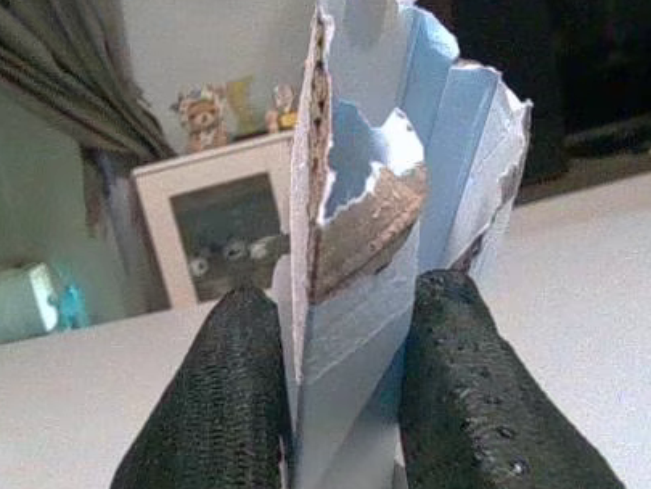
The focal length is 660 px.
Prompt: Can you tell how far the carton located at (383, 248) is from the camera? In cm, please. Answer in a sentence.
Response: The estimated depth of the carton located at (383, 248) from the camera is 6.8 cm.

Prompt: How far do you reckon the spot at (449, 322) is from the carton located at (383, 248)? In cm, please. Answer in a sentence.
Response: As the crow flies, the spot at (449, 322) to the carton located at (383, 248) is 1.5 cm.

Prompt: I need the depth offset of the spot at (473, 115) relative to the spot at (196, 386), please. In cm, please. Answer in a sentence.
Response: Relative to the camera, the spot at (473, 115) is deeper than the spot at (196, 386) by 3.6 cm.

